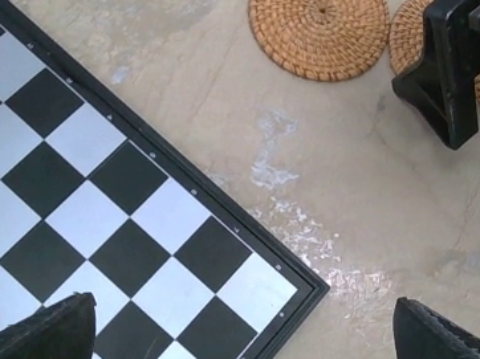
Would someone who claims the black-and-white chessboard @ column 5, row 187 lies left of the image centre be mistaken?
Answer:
no
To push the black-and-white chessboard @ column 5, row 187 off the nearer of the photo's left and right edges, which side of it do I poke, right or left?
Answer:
right
